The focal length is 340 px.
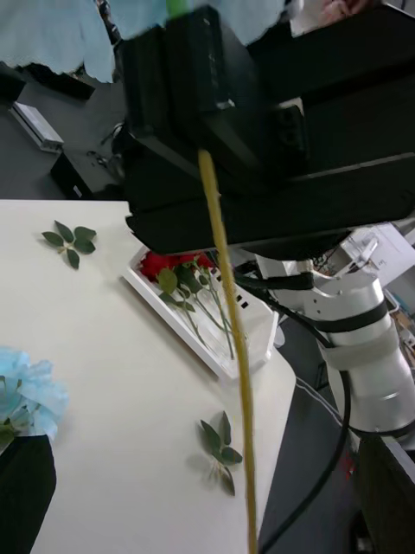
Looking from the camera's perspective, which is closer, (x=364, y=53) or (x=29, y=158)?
(x=364, y=53)

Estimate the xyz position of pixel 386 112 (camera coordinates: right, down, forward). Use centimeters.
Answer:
(5.5, -5.0, 10.3)

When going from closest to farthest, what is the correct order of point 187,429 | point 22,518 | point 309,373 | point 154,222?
point 22,518
point 154,222
point 187,429
point 309,373

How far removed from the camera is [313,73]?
0.356 feet

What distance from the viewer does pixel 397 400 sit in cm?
28.5

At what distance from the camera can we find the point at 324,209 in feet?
0.368

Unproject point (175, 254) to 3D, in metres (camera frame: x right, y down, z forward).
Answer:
(-0.012, -0.010, 0.139)

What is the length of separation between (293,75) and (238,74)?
0.048 meters

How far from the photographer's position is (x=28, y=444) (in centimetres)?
9.0

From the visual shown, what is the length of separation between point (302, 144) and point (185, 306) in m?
0.690

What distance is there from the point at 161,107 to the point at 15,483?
0.095 m

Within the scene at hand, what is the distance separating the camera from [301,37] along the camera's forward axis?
0.361 ft

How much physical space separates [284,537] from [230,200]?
1944mm

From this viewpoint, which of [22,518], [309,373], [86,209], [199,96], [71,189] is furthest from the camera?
[309,373]

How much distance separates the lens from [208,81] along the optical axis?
6.4 centimetres

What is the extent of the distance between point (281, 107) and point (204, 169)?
0.149 ft

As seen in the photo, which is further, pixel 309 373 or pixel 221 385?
pixel 309 373

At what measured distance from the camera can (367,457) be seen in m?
0.100

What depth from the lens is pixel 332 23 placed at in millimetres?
105

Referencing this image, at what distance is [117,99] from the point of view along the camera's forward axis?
182.90 inches

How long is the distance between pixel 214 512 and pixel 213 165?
0.564 metres

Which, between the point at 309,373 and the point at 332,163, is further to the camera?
the point at 309,373

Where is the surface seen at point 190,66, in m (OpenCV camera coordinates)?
(-0.003, -0.040, 0.064)
